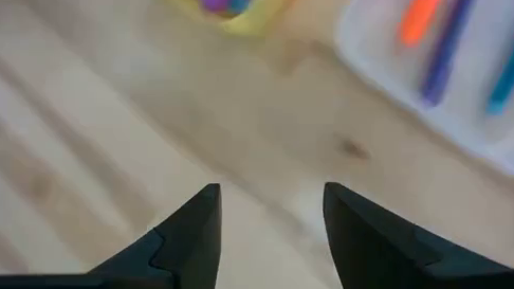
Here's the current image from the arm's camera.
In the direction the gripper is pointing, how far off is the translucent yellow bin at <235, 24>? Roughly 13.0 cm.
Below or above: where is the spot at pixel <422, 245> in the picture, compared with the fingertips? In the picture, the spot at pixel <422, 245> is below the fingertips.
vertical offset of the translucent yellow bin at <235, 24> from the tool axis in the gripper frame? The gripper's vertical error to the translucent yellow bin at <235, 24>, expressed in its own frame, is 4.9 cm up.
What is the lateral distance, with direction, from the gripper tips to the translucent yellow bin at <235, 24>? Roughly 1.8 cm left for the translucent yellow bin at <235, 24>.
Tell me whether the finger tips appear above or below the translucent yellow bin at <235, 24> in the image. In the image, the finger tips are below the translucent yellow bin at <235, 24>.
